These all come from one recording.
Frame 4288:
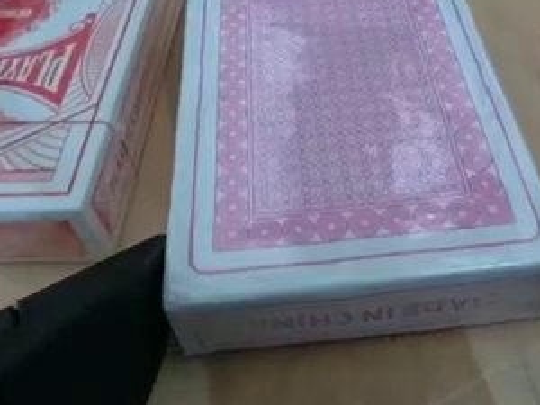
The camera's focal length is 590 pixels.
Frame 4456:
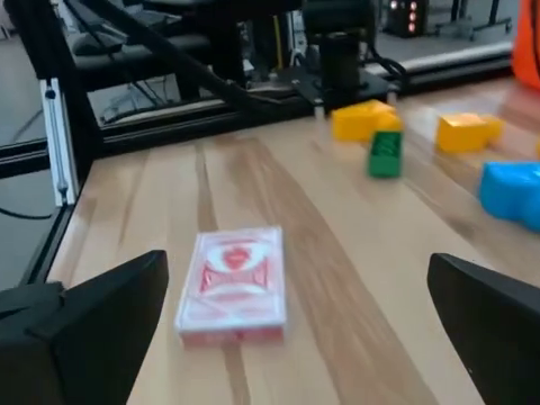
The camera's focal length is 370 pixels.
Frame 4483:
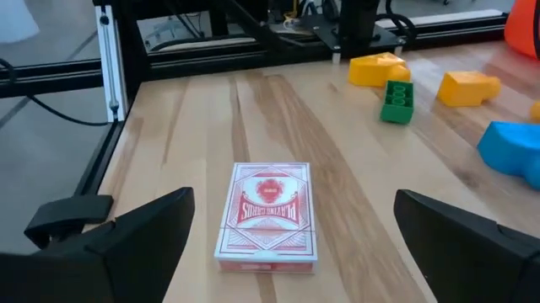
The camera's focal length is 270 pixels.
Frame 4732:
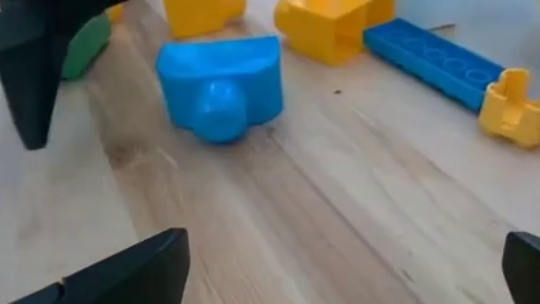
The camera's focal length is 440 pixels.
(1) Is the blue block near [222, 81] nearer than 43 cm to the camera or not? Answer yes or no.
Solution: Yes.
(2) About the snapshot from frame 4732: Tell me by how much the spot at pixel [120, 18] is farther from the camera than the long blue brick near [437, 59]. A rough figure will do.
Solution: The spot at pixel [120, 18] is 12 cm farther back.
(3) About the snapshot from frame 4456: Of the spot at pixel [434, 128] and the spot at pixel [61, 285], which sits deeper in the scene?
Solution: The more distant is the spot at pixel [434, 128].
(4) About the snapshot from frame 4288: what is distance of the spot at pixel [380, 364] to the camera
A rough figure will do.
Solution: 10 cm from the camera.
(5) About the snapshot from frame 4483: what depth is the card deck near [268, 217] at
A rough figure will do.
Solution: It's about 20 cm away.
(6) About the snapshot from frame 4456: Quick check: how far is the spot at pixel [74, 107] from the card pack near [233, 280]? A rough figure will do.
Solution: Roughly 33 cm in a straight line.
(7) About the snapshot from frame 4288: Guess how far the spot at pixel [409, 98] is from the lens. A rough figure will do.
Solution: Estimated at 11 cm.
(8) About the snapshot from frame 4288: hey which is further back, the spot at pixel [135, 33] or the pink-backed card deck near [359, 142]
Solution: The spot at pixel [135, 33] is the more distant one.
